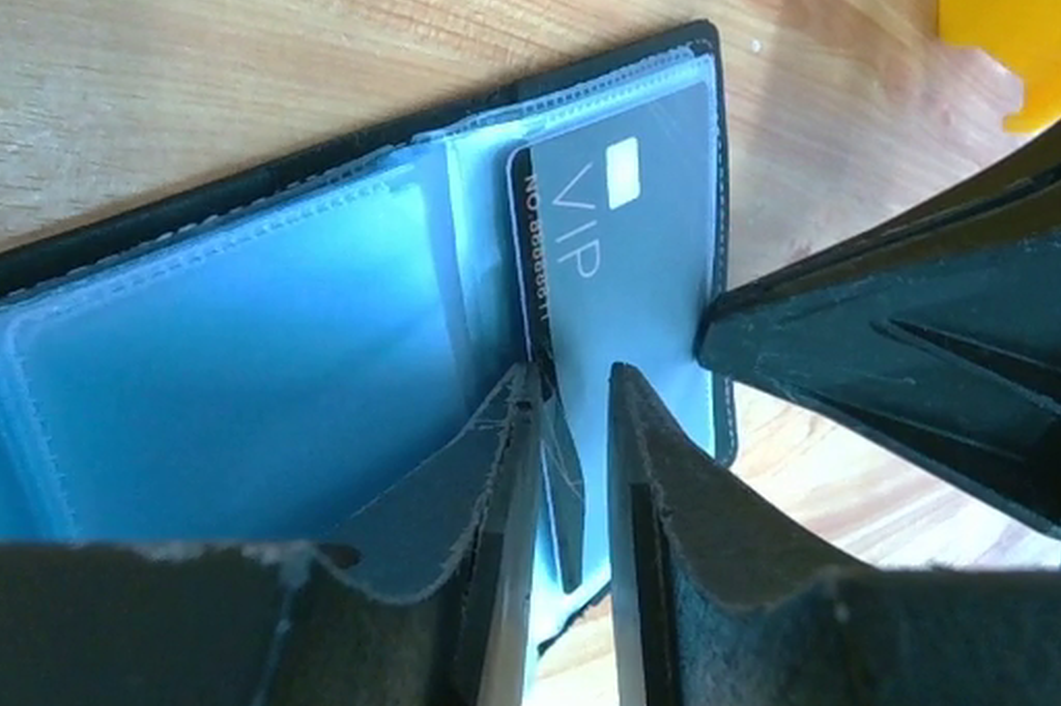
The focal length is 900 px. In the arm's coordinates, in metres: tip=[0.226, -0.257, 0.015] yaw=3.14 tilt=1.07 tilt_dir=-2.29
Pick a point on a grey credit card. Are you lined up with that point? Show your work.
Grey credit card: at (610, 181)
Where the gripper would land if lowered straight down: (563, 376)
Offset right in the image ≈ 0.010 m
Offset up in the image ≈ 0.033 m
Image right, in the arm's axes = (cos(yaw), sin(yaw)) = (cos(3.14), sin(3.14)) = (-1.000, 0.002)
Image up, in the arm's axes = (-sin(yaw), cos(yaw)) = (-0.002, -1.000)
Move = offset right · image right + offset up · image up = 0.010 · (-1.000, 0.002) + 0.033 · (-0.002, -1.000) = (-0.010, -0.033) m
New position = tip + move = (0.226, -0.257) + (-0.010, -0.033) = (0.216, -0.290) m
Length of the move = √((-0.010)² + (-0.033)²) = 0.034 m
Lined up (within 0.02 m)? 0.034 ≥ 0.02, so no
